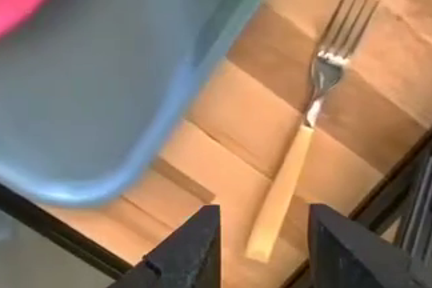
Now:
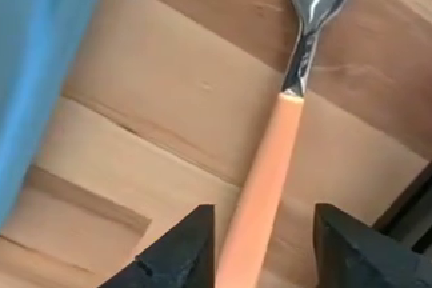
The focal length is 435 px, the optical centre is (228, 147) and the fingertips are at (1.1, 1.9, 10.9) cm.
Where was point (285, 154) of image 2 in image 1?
[300, 162]
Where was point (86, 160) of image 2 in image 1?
[185, 154]
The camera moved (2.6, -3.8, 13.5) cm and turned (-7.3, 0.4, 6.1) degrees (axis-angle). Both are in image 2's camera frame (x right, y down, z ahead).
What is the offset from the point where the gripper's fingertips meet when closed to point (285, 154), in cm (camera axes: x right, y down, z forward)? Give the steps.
In image 1: (300, 162)
Lens distortion: small
Without the rotation = (300, 162) rotated by (7.3, -0.4, -6.1) degrees = (295, 99)
Disparity in y = 99 - 154 = -55 px
Pixels from centre = 99 - 147 = -48 px
Depth = (focal length · move down - pixels from centre · move ahead) / disparity = (435 · (-3.8) - (-48) · 13.5) / (-55) = (-1653 - (-648)) / (-55) = -1005 / (-55) = 18.3 cm
Right of the camera = (x - centre x) · depth / focal length = (285 - 228) · 18.3 / 435 = 2.4 cm
Down from the camera = (y - centre y) · depth / focal length = (154 - 147) · 18.3 / 435 = 0.3 cm
From the fingertips = (right, down, depth) - fingertips = (2.4, 0.3, 18.3) - (1.1, 1.9, 10.9) = (1.3, -1.6, 7.4) cm
If I closed now, would that point be between the fingertips? no
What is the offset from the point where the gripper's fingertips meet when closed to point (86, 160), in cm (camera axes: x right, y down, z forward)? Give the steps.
In image 1: (185, 154)
Lens distortion: small
Without the rotation = (185, 154) rotated by (7.3, -0.4, -6.1) degrees = (180, 103)
Disparity in x = 180 - 86 = 94 px
Pixels from centre = 180 - 228 = -48 px
Depth = (focal length · move right - pixels from centre · move ahead) / disparity = (435 · 2.6 - (-48) · 13.5) / 94 = (1131 - (-648)) / 94 = 1779 / 94 = 18.9 cm
Right of the camera = (x - centre x) · depth / focal length = (86 - 228) · 18.9 / 435 = -6.2 cm
Down from the camera = (y - centre y) · depth / focal length = (160 - 147) · 18.9 / 435 = 0.6 cm
From the fingertips = (right, down, depth) - fingertips = (-6.2, 0.6, 18.9) - (1.1, 1.9, 10.9) = (-7.3, -1.3, 8.0) cm
If I closed now, would that point be between the fingertips? no
